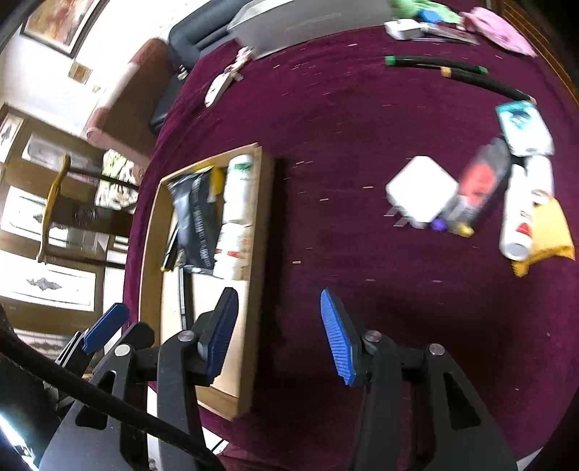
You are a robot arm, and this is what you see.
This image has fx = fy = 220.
Question: Compute the depth of the white charger at pixel 422,192 in camera coordinates.
[A] 44.2 centimeters
[B] 26.9 centimeters
[C] 16.4 centimeters
Answer: C

Question: Depth estimate for the spot at pixel 376,376, please.
[A] 5.5 centimeters
[B] 8.3 centimeters
Answer: A

Question: depth of the spot at pixel 406,154
[A] 9.1 centimeters
[B] 42.7 centimeters
[C] 19.8 centimeters
Answer: C

Question: Tell me how far it is between the spot at pixel 406,154 and the white charger at pixel 422,192.
[A] 6.1 centimeters
[B] 1.3 centimeters
[C] 2.8 centimeters
[D] 13.2 centimeters
Answer: A

Question: the depth at the spot at pixel 385,118?
[A] 10.4 centimeters
[B] 44.6 centimeters
[C] 21.5 centimeters
[D] 92.6 centimeters
Answer: C

Question: Estimate depth: the spot at pixel 182,311.
[A] 28.7 centimeters
[B] 46.8 centimeters
[C] 76.3 centimeters
Answer: A

Question: Work out how far the spot at pixel 205,321 is from the spot at pixel 182,311.
[A] 45.4 centimeters
[B] 11.9 centimeters
[C] 23.3 centimeters
[D] 6.1 centimeters
Answer: C

Question: Is the spot at pixel 307,139 nearer than 12 centimeters to the camera or not?
[A] No
[B] Yes
Answer: A

